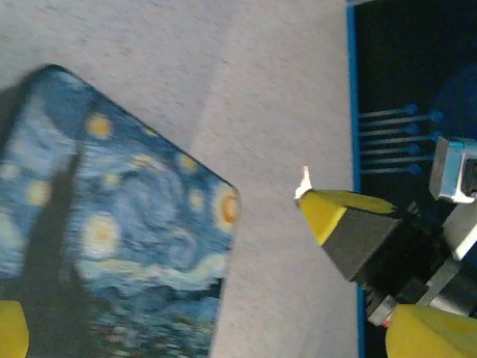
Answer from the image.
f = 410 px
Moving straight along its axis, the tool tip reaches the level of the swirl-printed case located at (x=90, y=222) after 9.7 centimeters.
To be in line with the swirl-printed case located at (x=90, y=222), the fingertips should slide 5.7 centimeters to the left.
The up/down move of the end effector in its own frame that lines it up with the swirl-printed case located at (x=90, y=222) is 3.8 centimeters down.
